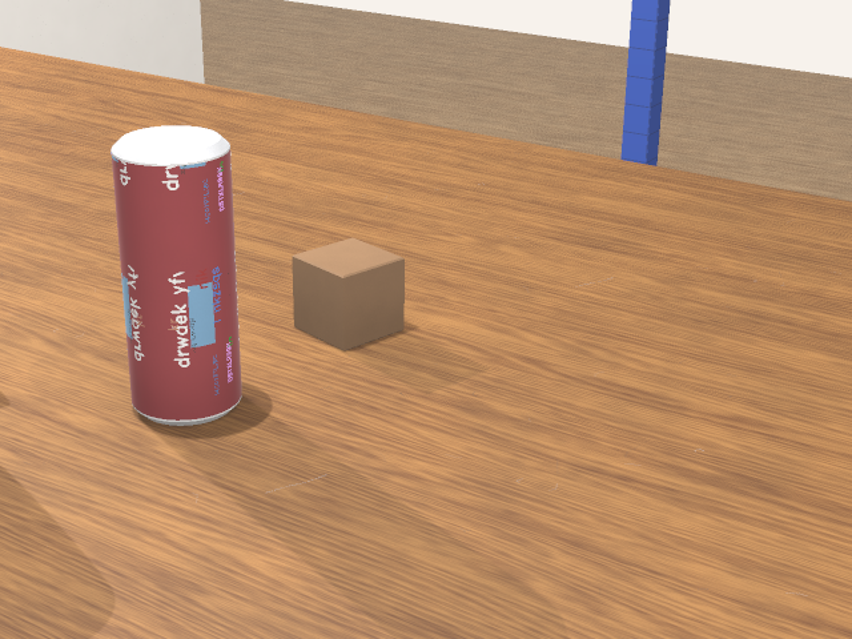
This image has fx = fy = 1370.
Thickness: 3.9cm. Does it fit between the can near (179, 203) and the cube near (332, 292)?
yes
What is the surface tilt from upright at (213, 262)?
0 deg
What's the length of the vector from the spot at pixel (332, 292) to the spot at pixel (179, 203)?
13.9cm
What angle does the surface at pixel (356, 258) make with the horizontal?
0 deg
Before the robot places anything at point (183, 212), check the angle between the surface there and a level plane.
90 deg
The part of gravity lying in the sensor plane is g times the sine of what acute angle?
67 deg
